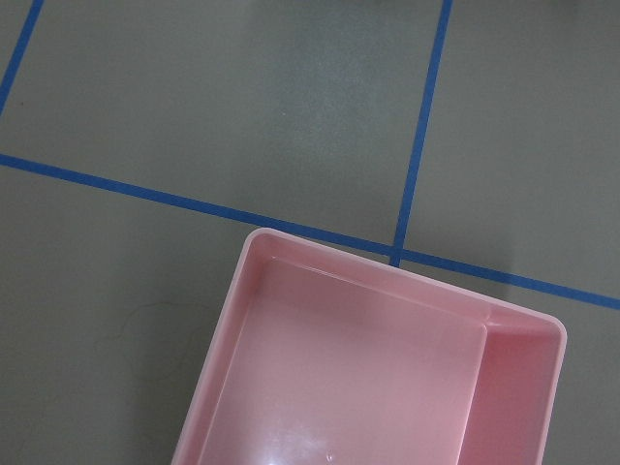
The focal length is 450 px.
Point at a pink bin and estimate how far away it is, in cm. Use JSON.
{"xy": [347, 358], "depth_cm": 41.2}
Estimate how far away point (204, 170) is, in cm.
43.2
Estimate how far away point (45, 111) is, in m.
0.43
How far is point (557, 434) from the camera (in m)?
0.42
